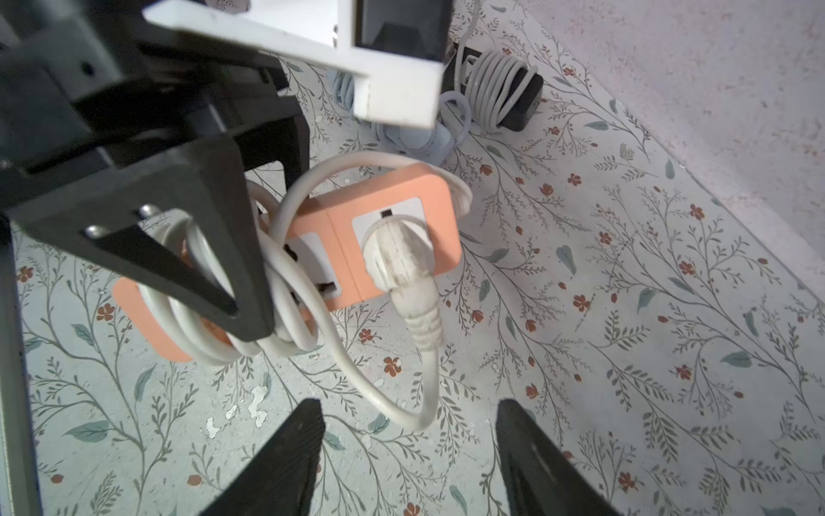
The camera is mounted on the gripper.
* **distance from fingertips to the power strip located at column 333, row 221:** 3 in
